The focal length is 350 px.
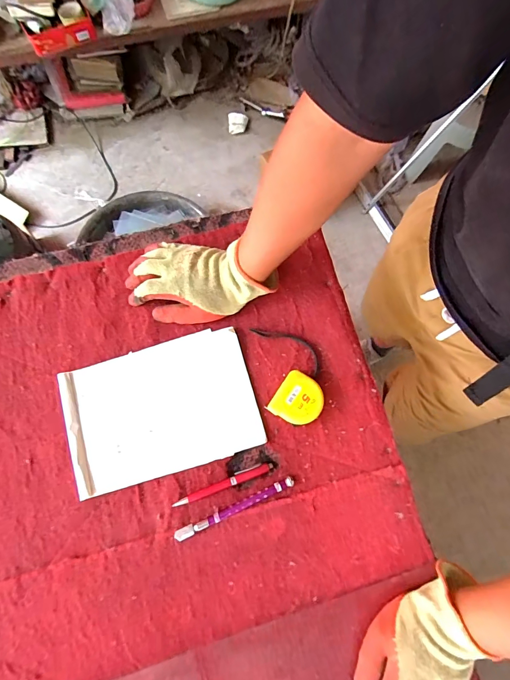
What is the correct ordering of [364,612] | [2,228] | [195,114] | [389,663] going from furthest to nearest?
[195,114] > [2,228] > [364,612] > [389,663]

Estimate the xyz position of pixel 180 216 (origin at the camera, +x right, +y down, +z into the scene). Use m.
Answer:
(-0.303, -0.497, 1.426)

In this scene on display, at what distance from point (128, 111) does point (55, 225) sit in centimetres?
70.3

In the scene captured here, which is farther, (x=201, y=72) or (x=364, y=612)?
(x=201, y=72)

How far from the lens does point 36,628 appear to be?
44.5cm

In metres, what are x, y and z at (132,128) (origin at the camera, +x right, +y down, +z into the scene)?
(-0.606, -1.043, 1.743)

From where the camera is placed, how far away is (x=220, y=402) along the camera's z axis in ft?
1.684

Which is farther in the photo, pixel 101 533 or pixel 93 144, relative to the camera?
pixel 93 144

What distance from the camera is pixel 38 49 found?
131.9cm

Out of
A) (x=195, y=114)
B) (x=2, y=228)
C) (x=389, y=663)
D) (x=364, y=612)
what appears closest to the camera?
(x=389, y=663)

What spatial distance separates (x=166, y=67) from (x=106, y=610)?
211.1cm

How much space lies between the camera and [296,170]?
35.2 cm

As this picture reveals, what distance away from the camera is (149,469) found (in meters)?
0.487

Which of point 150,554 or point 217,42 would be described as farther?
point 217,42

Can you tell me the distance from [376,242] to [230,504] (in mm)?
1372

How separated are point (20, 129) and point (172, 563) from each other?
77.95 inches

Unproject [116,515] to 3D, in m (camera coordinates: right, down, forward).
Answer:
(-0.187, 0.237, 0.475)

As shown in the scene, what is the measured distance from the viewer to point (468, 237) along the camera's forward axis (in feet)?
1.184

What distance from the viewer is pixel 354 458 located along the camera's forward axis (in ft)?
1.635

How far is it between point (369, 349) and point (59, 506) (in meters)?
1.086

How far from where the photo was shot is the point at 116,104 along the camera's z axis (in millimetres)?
1718

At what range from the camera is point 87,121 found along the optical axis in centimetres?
169.7

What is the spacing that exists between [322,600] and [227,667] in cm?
13.9
